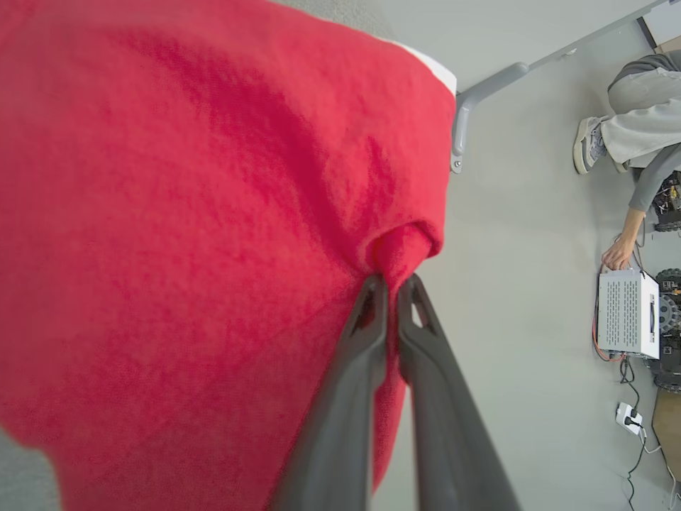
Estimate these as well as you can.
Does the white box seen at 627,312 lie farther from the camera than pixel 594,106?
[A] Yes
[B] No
B
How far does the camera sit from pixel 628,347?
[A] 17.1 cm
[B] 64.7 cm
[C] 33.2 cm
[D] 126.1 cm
D
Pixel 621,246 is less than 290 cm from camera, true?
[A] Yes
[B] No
A
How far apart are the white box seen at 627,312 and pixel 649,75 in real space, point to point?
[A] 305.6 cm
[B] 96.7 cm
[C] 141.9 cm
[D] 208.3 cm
B
